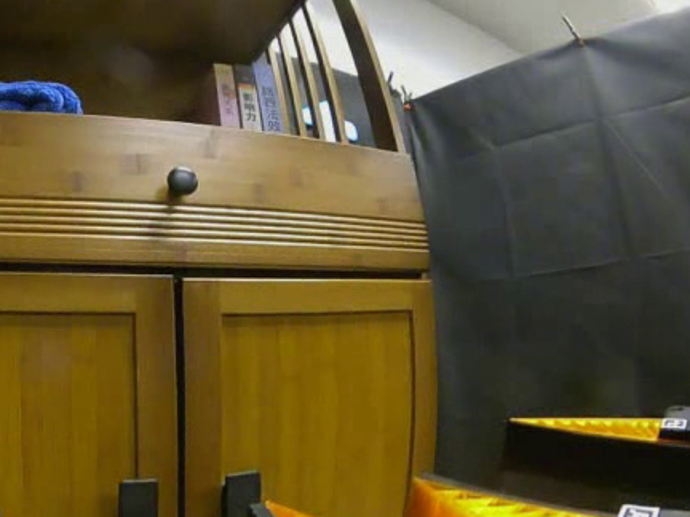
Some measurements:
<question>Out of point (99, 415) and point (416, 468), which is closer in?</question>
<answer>Point (99, 415).</answer>
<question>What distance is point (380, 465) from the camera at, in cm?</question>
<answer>49.7 centimeters.</answer>
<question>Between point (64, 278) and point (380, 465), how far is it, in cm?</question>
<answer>37.5 centimeters.</answer>
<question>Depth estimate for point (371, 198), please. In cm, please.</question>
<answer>54.0 centimeters.</answer>
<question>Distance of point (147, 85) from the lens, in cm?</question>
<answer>83.9 centimeters.</answer>
